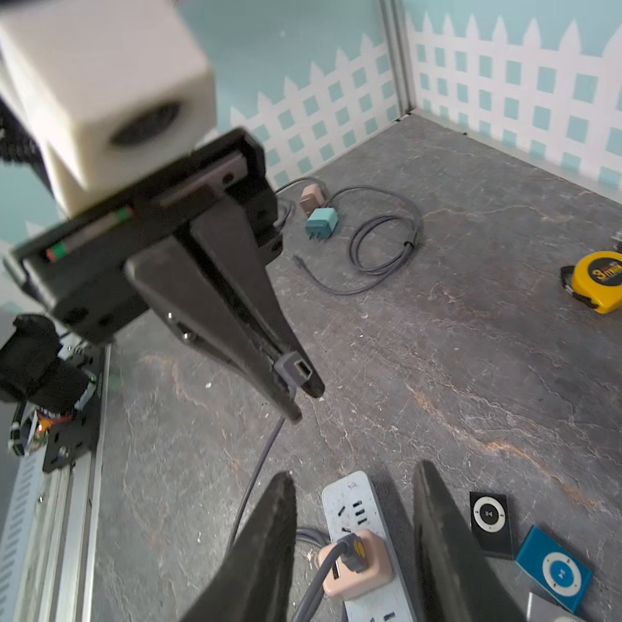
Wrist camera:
### In a top-to-bottom list of what's in the photo, would the pink charger at <376, 567> be placed ahead of the yellow tape measure at <608, 280>?
no

### Put a dot at the midpoint of the pink charger at <376, 567> and the yellow tape measure at <608, 280>: is the yellow tape measure at <608, 280> to the dot's left or right?
right

### Moving straight from the camera at a steady speed, which of the yellow tape measure at <608, 280> or the pink charger at <376, 567> would be reached later?
the yellow tape measure

### Of left or right, which half of the picture contains the yellow tape measure at <608, 280>?
right

### A rangefinder aimed at the yellow tape measure at <608, 280> accidentally measured the pink charger at <376, 567> instead. Is the resulting reading for the yellow tape measure at <608, 280> too low or too high?
too low

